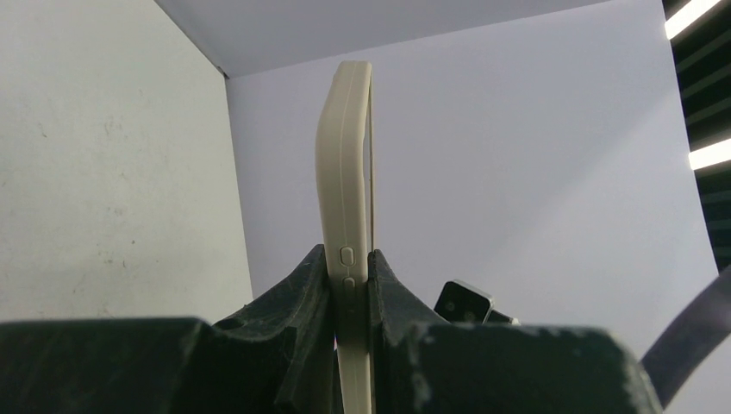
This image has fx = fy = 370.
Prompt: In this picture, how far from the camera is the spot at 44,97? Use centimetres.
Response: Estimated at 32.2 centimetres.

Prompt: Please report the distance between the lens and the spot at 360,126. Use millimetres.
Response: It's 95 millimetres away.

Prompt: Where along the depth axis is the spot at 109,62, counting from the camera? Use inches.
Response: That's 16.3 inches.

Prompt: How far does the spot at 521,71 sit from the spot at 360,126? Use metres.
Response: Roughly 0.808 metres in a straight line.

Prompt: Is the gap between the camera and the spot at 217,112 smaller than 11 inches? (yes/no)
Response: No

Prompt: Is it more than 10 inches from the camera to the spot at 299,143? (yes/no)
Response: Yes

